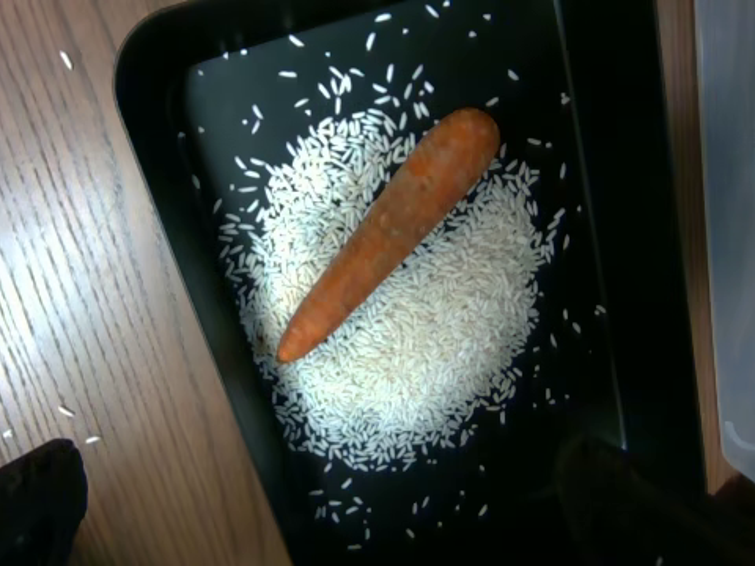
1. How far is the black tray at [578, 46] from the fingertips, broken down into sideways, up-down and forward-back in m? A rough figure will do.
0.11 metres right / 0.07 metres up / 0.16 metres forward
2. Distance between end-effector fingertips and the carrot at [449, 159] in m? A rough figure will do.
~0.14 metres
